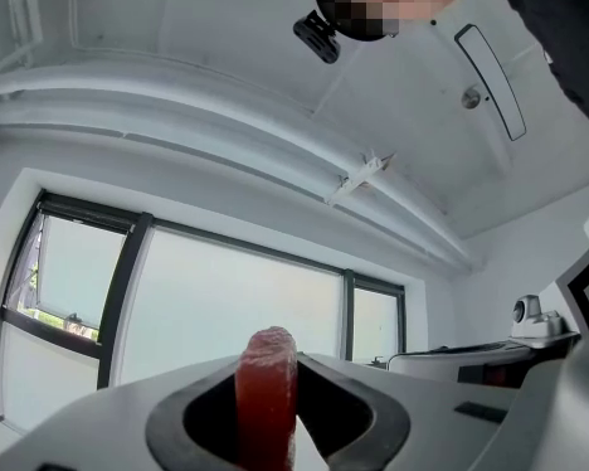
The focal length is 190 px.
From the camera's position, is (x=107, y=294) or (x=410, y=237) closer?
(x=107, y=294)

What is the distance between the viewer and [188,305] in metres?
0.998

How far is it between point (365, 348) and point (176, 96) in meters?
2.141

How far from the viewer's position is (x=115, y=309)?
70.5 cm

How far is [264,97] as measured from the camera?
132.4 cm

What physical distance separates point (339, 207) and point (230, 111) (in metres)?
0.854

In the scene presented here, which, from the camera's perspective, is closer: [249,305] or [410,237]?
[249,305]

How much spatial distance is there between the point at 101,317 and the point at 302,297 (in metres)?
1.375

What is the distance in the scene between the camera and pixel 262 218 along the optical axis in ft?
3.594

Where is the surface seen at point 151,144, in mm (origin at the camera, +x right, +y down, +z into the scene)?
(-729, -507, 807)

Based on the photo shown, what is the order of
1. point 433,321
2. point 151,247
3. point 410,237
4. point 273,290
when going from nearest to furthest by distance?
point 151,247
point 273,290
point 410,237
point 433,321

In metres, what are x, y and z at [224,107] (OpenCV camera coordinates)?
(-0.261, -0.515, 0.663)

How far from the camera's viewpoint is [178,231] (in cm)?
108.3

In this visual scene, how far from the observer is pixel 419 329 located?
1.662 meters

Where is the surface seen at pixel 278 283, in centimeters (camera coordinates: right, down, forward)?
(-11.4, 35.8, 136.8)

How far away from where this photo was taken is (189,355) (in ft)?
2.909

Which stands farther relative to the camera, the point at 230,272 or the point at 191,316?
the point at 230,272

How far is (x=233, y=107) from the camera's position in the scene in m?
0.668

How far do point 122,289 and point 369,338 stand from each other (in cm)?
196.7

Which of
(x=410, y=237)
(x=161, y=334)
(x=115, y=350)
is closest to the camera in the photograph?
(x=115, y=350)

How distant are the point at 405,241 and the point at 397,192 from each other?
2.460 ft

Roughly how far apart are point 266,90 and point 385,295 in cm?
221.7

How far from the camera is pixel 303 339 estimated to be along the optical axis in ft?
4.272
